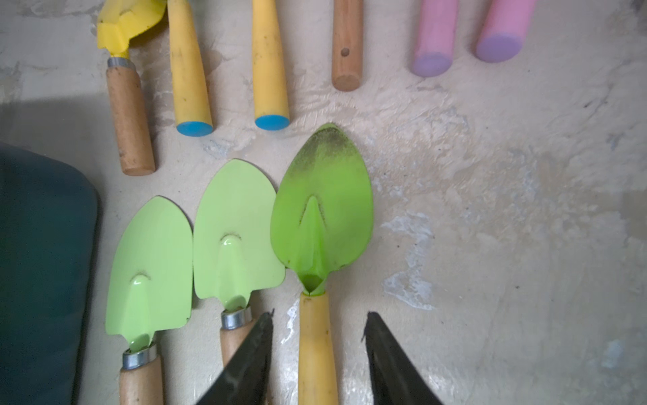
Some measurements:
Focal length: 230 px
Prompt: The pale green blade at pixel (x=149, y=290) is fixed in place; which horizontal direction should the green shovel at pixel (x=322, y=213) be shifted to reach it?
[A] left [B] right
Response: A

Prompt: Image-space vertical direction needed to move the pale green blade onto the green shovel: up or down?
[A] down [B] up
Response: B

